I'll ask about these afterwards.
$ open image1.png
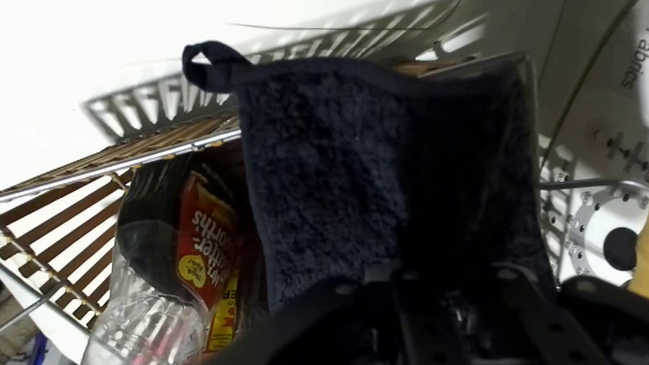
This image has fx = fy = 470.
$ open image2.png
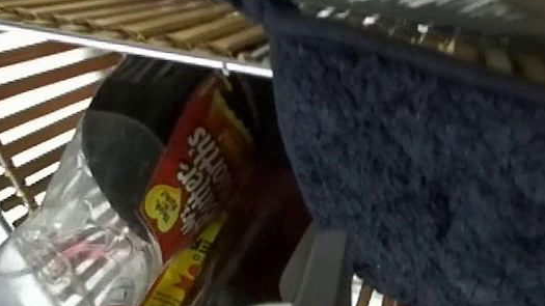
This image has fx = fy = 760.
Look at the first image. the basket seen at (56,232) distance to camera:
13.5 inches
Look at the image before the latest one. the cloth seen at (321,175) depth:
5.9 inches
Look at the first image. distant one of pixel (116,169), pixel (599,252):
pixel (599,252)
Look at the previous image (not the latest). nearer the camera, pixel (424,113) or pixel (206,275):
pixel (424,113)
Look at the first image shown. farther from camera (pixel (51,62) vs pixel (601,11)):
pixel (51,62)
